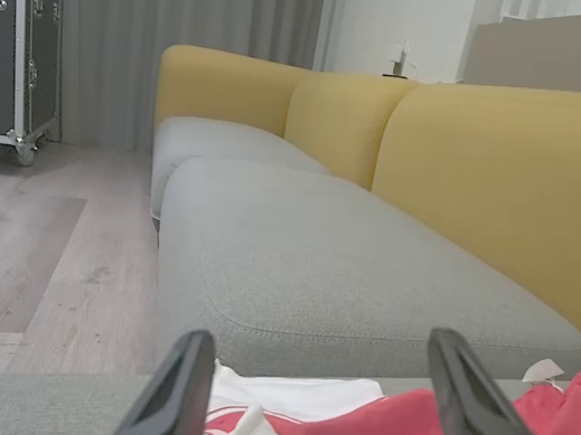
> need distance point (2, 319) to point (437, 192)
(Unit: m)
1.01 meters.
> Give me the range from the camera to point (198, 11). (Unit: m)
3.47 meters.
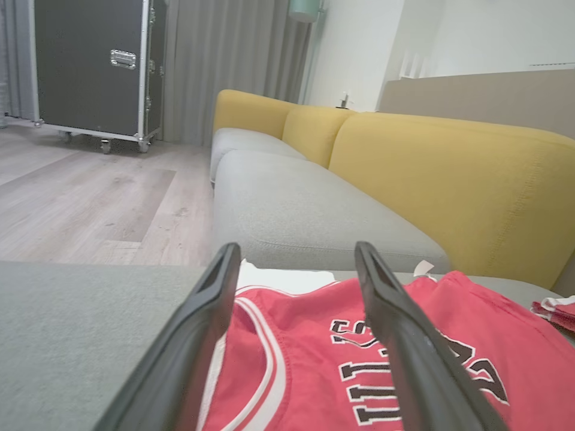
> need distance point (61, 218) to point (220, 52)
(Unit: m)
2.68 meters.
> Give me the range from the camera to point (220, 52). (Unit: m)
3.19 meters.
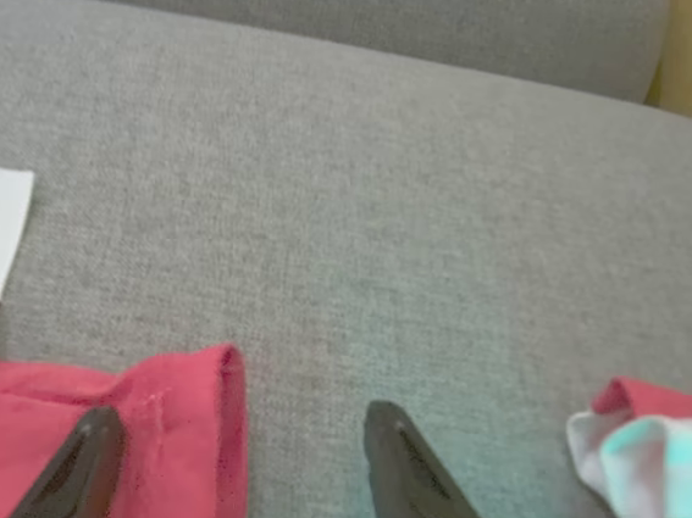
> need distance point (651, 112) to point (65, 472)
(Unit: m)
0.26 meters.
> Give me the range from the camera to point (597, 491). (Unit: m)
0.12 meters.
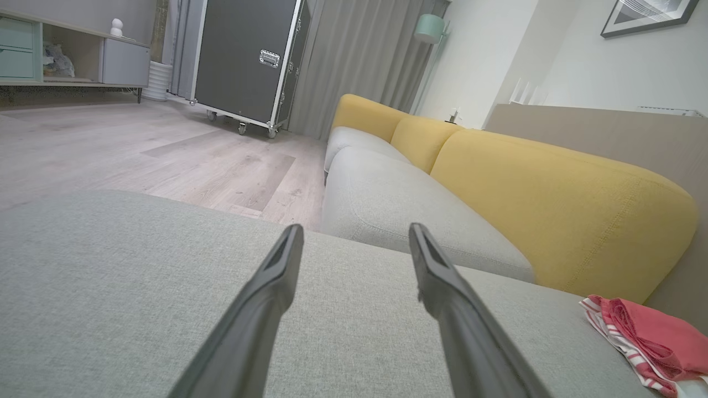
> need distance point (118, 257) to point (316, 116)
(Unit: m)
3.48 meters.
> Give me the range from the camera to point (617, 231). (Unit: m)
0.63 meters.
